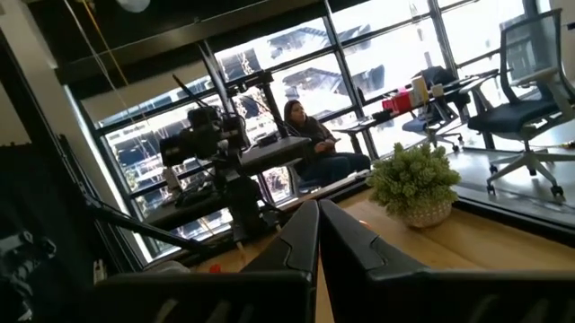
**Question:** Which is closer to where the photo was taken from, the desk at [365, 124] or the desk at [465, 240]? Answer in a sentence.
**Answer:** The closer one is the desk at [465, 240].

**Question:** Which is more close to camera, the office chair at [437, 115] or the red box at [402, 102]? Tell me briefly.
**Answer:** Closer: the red box

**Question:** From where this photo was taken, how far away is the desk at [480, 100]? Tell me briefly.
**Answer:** Roughly 275 centimetres from the viewpoint.

